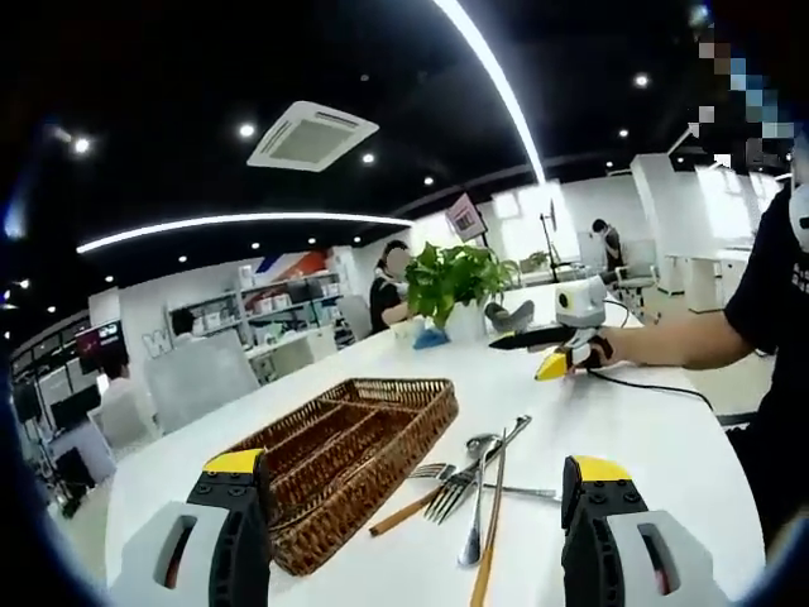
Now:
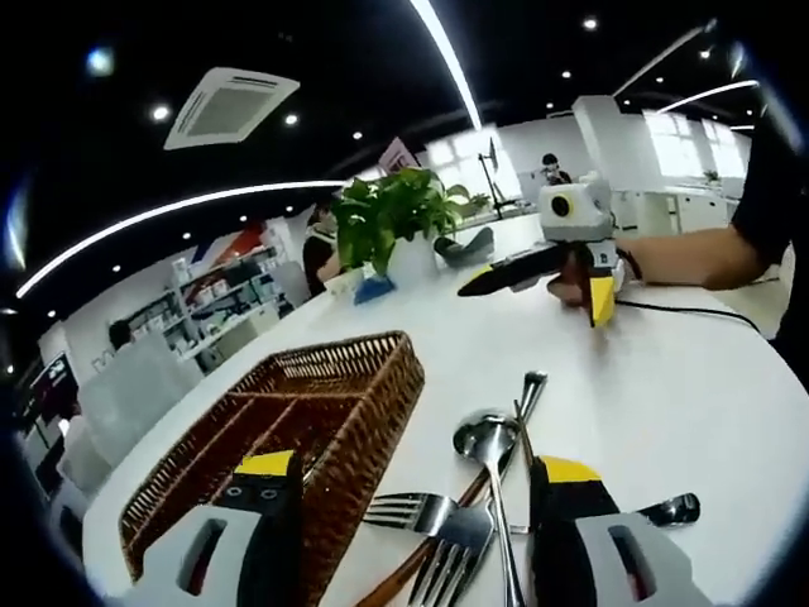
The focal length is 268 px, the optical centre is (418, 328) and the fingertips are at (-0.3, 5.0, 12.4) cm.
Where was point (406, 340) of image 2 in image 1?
[451, 386]
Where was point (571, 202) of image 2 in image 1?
[570, 300]
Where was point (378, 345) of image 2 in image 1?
[432, 386]
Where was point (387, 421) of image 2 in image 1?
[432, 429]
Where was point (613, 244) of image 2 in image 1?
[593, 332]
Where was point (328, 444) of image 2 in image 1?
[391, 439]
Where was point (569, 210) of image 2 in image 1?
[568, 305]
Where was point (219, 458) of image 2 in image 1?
[306, 439]
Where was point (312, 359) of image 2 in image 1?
[384, 387]
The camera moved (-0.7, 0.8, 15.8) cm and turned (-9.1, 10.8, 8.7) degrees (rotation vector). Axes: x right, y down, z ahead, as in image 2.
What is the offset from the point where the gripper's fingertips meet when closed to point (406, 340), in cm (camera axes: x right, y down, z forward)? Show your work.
Match in image 1: (451, 386)
Lens distortion: small
Without the rotation = (451, 386) rotated by (9.1, -10.8, -8.7) degrees = (405, 341)
Disparity in x = 405 - 406 = -1 px, too small to triangulate
Depth ≈ 24.6 cm
Right of the camera = (x - centre x) * depth / focal length = (406 - 418) * 24.6 / 268 = -1.1 cm
Down from the camera = (y - centre y) * depth / focal length = (340 - 328) * 24.6 / 268 = 1.1 cm
Offset = (right, down, depth) - fingertips = (-1.1, 1.1, 24.6) - (-0.3, 5.0, 12.4) = (-0.8, -3.9, 12.2) cm
Between the fingers? no
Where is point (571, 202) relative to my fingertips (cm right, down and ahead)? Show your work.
Match in image 1: (570, 300)
Lens distortion: too large to triangulate
Depth ≈ 22.4 cm
Right of the camera ≈ 16.1 cm
Down from the camera ≈ -13.1 cm
Offset = (right, down, depth) - fingertips = (16.1, -13.1, 22.4) - (-0.3, 5.0, 12.4) = (16.4, -18.1, 10.0) cm
Between the fingers? no
